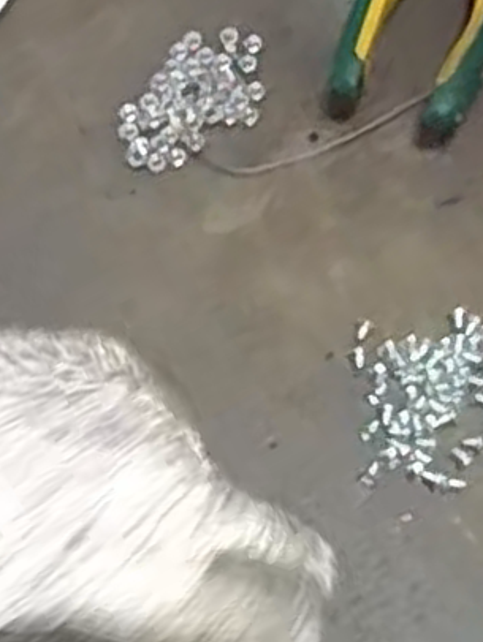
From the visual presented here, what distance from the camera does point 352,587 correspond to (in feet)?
1.065

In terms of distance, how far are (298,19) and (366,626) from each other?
8.96 inches

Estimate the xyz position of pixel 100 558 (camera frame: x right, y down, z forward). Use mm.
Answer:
(-25, 42, 195)

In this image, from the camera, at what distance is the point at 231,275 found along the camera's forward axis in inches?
14.90

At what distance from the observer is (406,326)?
36.6 cm

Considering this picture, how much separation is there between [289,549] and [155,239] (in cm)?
18.3

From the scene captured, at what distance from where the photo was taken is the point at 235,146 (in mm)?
402

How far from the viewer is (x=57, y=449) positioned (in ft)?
0.685

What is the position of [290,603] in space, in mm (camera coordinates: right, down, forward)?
(10, 56, 214)

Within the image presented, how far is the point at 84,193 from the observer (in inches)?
15.48

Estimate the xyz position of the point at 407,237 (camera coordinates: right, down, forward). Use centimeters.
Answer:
(5.7, -2.8, 38.5)

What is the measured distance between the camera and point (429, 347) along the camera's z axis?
1.176 ft

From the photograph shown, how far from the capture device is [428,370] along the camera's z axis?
0.355 m

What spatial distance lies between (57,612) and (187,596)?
24 mm

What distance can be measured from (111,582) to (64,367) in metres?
0.052

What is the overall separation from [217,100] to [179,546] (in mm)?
235

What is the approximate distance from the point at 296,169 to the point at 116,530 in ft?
0.732

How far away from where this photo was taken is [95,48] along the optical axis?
0.421 metres
